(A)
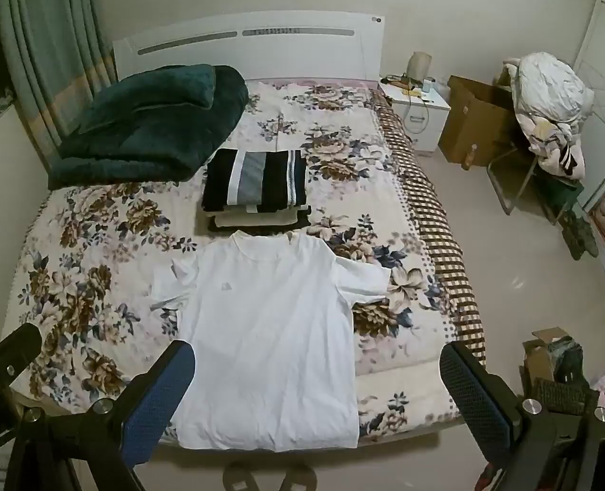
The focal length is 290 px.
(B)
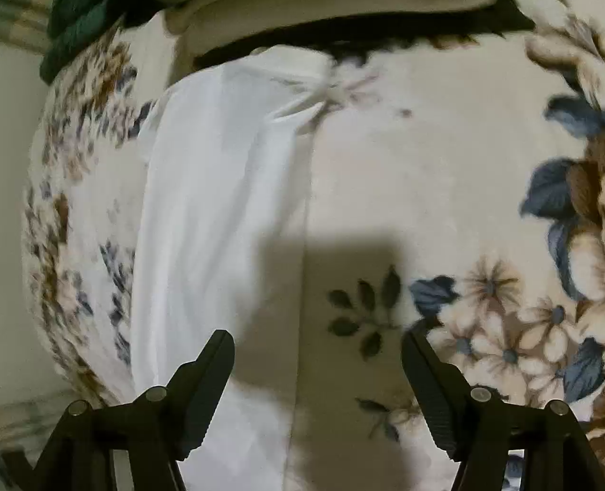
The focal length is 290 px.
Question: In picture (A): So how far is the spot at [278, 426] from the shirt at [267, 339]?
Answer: ~21.7 centimetres.

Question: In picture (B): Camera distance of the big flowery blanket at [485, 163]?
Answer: ~12.0 centimetres.

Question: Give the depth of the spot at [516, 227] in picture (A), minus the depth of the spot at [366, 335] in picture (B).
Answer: 146.6 centimetres.

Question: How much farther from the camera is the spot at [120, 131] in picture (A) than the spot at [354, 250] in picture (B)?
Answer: 85.4 centimetres.

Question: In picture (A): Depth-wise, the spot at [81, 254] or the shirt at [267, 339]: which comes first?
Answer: The shirt at [267, 339].

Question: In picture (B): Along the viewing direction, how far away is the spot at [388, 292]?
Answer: ~14.4 centimetres.

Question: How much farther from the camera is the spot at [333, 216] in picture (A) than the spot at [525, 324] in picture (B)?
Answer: 83.0 centimetres.

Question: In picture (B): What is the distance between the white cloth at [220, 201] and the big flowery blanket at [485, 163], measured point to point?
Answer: ~16.1 centimetres.

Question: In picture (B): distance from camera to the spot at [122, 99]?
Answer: ~27.5 centimetres.

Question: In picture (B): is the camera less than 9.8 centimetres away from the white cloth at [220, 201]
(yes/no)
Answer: No.

